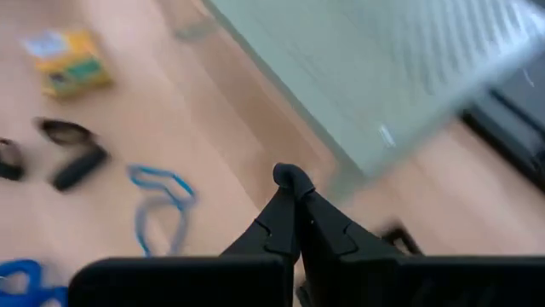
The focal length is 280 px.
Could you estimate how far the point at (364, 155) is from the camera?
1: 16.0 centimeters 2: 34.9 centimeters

1

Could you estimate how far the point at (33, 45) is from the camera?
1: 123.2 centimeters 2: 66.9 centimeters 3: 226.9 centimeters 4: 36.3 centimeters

4

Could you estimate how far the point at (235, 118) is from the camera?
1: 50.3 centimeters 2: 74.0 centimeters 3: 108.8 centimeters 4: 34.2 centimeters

4

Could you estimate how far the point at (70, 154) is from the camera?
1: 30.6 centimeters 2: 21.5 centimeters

1

